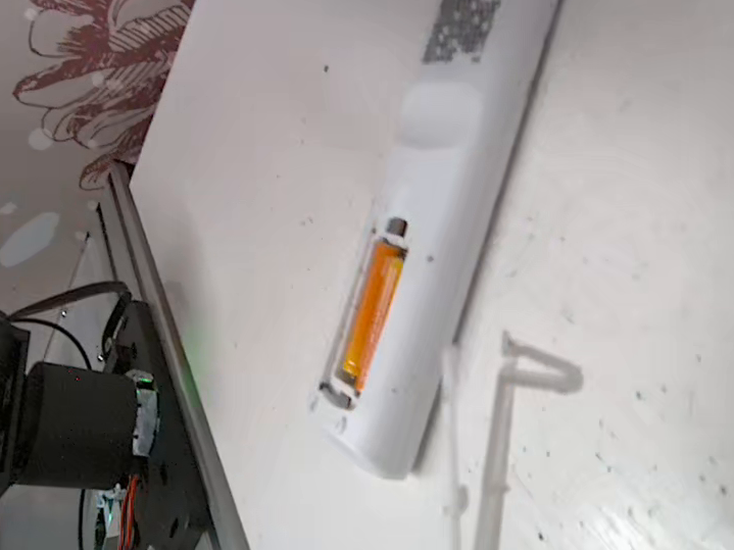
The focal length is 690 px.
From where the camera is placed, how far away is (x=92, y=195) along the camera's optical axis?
0.674 meters

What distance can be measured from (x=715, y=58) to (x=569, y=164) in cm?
4.7

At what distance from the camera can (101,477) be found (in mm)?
386

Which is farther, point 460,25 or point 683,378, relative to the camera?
point 460,25

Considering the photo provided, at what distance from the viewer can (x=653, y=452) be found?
15.2 centimetres

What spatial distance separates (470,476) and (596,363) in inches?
2.10

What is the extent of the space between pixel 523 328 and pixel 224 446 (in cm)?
19.8

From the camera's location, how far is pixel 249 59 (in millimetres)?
436

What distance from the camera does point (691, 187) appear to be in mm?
160

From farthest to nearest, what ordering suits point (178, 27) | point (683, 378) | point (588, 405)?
1. point (178, 27)
2. point (588, 405)
3. point (683, 378)

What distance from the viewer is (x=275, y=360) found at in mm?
321

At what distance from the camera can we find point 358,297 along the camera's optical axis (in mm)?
234

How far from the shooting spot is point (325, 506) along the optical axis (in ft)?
0.856

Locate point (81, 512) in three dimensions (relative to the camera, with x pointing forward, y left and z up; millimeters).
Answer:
(485, 191, -153)

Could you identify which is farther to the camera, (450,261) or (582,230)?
(450,261)

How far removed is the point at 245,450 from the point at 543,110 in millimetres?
202

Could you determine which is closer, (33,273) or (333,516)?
(333,516)

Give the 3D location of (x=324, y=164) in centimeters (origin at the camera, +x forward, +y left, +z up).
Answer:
(32.4, 1.8, 4.6)

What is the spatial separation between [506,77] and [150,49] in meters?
0.499

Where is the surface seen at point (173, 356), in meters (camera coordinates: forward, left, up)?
(0.430, 0.114, -0.048)

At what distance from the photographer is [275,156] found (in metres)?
0.372

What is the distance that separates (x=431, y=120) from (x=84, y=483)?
279 mm

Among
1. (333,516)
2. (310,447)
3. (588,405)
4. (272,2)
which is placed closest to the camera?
(588,405)
